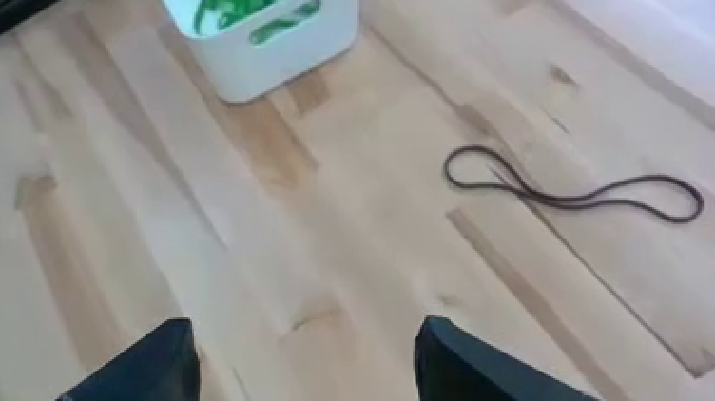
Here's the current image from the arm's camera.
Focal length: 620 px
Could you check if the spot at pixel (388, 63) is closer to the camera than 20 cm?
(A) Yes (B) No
(B)
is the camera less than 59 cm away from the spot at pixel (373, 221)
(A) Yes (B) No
(A)
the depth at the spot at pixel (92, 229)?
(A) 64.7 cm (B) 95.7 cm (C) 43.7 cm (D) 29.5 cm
(C)
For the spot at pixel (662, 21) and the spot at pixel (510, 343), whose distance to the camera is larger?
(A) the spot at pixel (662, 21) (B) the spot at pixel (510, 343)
(A)
